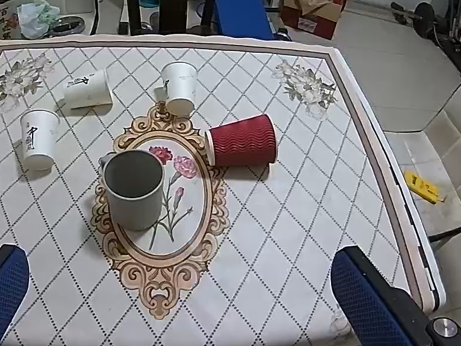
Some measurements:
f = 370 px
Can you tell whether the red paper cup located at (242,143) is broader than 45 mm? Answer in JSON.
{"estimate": true}
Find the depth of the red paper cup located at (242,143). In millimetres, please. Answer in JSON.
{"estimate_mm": 587}
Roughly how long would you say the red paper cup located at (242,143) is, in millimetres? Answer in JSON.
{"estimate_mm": 114}
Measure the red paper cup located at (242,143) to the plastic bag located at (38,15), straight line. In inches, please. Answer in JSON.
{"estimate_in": 44.9}
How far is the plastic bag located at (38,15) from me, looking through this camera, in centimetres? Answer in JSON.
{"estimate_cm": 134.5}
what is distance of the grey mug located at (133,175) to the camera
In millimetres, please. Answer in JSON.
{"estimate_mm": 532}
